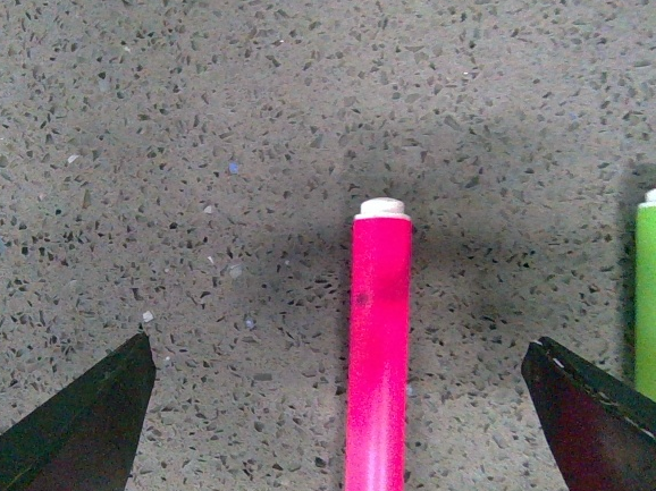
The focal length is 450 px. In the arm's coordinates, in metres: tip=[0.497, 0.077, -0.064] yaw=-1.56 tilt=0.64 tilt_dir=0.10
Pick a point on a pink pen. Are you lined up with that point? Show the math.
Pink pen: pixel (380, 357)
Where the gripper would land if lowered vertically: (326, 338)
Offset right in the image: about 0.015 m
Offset up in the image: about -0.003 m
Image right, in the arm's axes = (cos(yaw), sin(yaw)) = (cos(-1.56), sin(-1.56)) = (0.011, -1.000)
Image up, in the arm's axes = (-sin(yaw), cos(yaw)) = (1.000, 0.011)
Move = offset right * image right + offset up * image up = 0.015 * (0.011, -1.000) + (-0.003) * (1.000, 0.011) = (-0.003, -0.015) m
Goal = tip + move = (0.497, 0.077) + (-0.003, -0.015) = (0.494, 0.062) m
Length of the move = sqrt((-0.003)^2 + (-0.015)^2) = 0.015 m
Lined up (within 0.02 m)? 0.015 < 0.02, so yes
